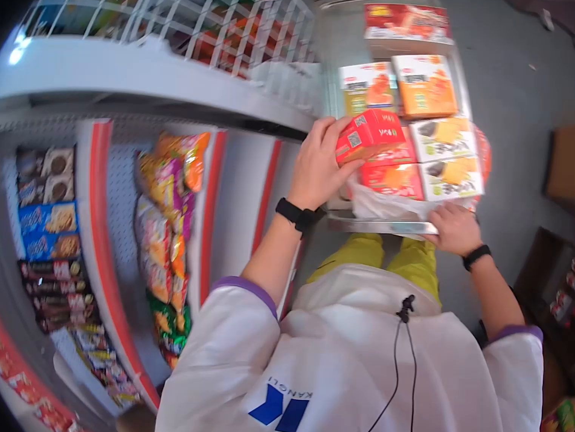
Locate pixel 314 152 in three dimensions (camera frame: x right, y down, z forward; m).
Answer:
(0.037, -0.089, 0.318)

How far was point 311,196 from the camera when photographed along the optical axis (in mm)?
337

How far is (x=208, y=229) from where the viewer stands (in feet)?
2.13

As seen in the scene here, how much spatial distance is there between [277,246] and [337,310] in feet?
0.42

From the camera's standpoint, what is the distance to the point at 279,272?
342 mm

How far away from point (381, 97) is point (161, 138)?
0.62m

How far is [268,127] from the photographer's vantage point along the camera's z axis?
150.8 cm

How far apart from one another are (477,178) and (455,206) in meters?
0.12

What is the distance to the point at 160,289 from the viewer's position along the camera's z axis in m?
0.61

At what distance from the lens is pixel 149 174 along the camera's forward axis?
508mm

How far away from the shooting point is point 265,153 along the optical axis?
0.89 meters

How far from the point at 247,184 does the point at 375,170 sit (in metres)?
0.54

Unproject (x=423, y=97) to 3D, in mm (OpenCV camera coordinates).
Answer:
(283, -260, 387)

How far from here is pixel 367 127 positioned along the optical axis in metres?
0.26

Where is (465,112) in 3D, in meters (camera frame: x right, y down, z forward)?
(0.441, -0.271, 0.413)

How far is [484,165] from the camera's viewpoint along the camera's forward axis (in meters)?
0.39

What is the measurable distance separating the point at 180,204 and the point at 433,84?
0.67 meters
